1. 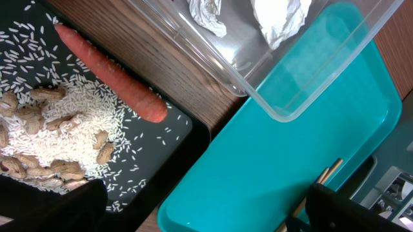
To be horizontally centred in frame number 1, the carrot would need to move right.
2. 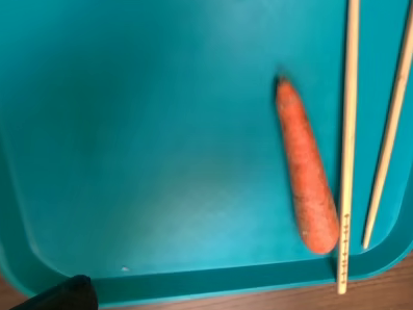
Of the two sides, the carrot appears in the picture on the right.
